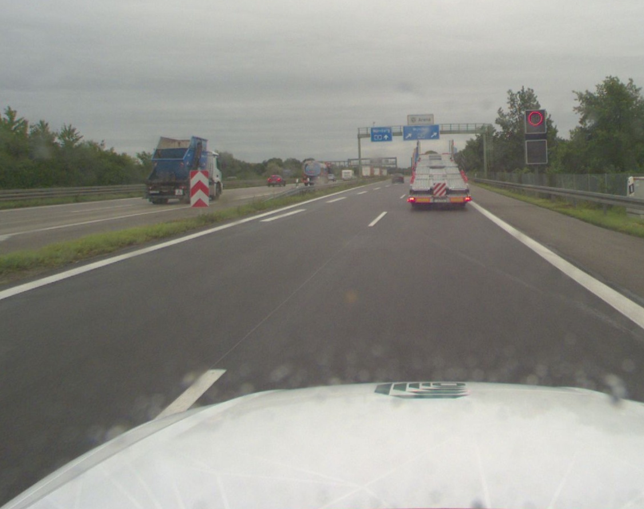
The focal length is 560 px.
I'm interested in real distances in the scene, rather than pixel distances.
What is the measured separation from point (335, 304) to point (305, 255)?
4.22 m

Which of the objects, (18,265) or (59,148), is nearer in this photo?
(18,265)

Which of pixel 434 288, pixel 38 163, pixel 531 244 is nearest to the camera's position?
pixel 434 288

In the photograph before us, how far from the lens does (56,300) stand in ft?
25.7

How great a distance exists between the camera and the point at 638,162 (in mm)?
42982

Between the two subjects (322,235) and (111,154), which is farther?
(111,154)

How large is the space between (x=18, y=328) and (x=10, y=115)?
41508 millimetres

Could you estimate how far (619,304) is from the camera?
595 cm

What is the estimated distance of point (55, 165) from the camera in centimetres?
4115

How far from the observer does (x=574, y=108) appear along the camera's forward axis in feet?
152

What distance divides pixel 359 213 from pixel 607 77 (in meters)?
32.9

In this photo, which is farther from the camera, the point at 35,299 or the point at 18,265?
the point at 18,265

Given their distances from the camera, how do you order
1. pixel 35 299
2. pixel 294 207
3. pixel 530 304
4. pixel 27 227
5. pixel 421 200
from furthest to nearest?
pixel 294 207, pixel 421 200, pixel 27 227, pixel 35 299, pixel 530 304

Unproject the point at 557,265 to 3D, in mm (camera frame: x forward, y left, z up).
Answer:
(8735, -3902, -203)

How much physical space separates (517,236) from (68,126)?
44.5m

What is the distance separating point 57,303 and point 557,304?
20.3 feet

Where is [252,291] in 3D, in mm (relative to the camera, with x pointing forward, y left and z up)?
(7834, 850, -448)

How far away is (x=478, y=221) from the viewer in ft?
55.8

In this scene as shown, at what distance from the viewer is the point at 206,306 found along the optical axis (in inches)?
278

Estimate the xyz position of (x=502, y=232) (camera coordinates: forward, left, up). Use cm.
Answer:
(1380, -469, 53)

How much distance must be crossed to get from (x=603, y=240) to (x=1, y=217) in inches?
906

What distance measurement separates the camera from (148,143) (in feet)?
103

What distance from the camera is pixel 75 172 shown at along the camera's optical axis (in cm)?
4232
